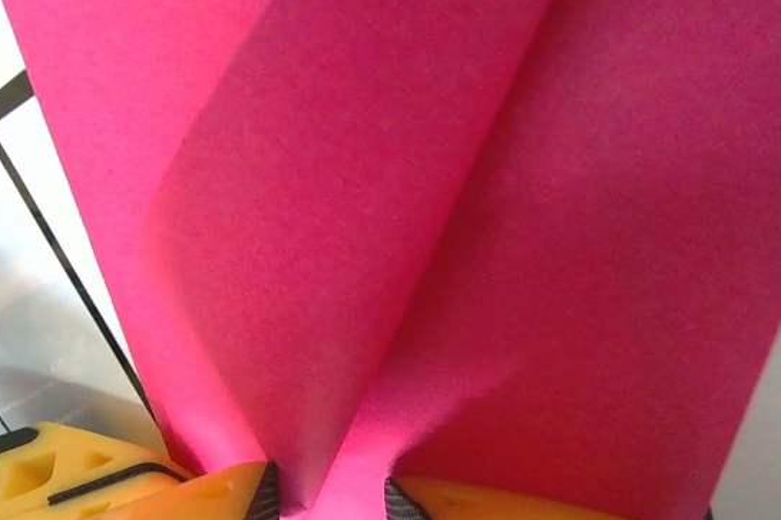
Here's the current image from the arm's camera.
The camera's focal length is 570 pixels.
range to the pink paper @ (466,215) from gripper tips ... 0.06 m
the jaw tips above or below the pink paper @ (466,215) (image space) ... below
